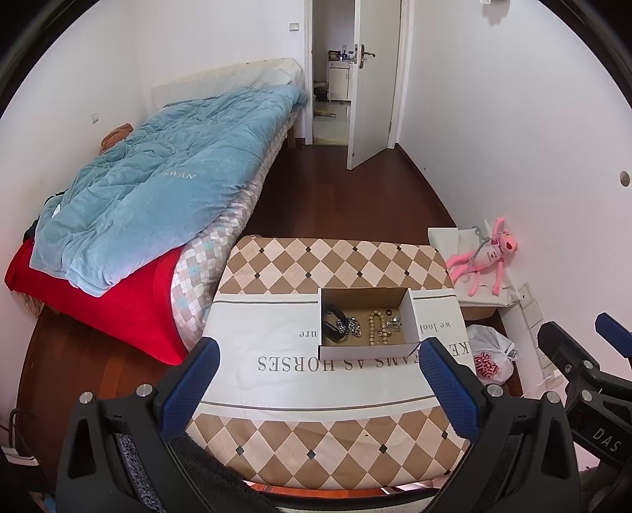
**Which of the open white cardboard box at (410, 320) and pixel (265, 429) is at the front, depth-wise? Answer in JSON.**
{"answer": "pixel (265, 429)"}

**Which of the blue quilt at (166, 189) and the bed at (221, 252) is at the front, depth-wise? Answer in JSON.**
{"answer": "blue quilt"}

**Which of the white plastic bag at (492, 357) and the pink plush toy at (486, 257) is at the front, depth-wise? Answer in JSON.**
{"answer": "white plastic bag"}

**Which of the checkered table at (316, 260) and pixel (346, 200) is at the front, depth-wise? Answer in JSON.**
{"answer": "checkered table at (316, 260)"}

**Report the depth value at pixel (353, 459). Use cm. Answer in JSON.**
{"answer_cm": 31.1}

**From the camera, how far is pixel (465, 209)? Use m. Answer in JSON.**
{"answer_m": 1.200}

